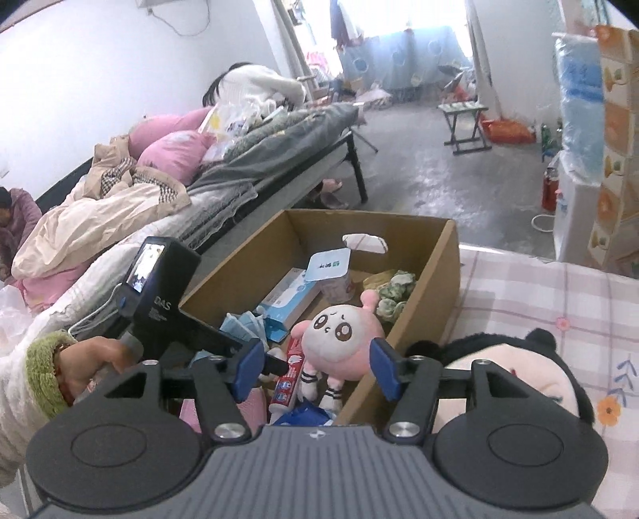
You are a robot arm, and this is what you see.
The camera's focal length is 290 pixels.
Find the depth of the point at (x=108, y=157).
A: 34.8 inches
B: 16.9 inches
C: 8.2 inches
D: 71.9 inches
A
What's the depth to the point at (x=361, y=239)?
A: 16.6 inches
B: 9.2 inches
A
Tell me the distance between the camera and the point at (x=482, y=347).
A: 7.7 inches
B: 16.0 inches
A
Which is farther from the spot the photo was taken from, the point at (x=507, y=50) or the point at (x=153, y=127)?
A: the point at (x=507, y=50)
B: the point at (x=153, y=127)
A
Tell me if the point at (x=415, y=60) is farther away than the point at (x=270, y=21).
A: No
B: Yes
B
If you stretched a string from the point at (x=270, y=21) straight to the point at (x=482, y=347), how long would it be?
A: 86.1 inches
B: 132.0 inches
B
